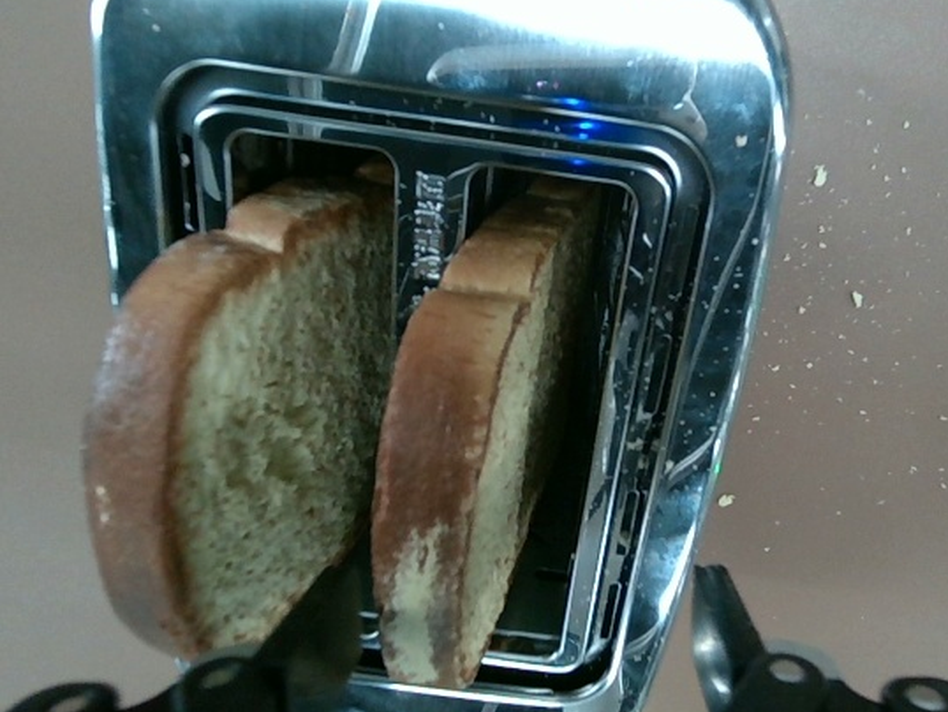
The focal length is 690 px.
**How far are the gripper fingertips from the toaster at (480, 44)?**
About 0.12 metres.

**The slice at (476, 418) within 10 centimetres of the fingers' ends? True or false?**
True.

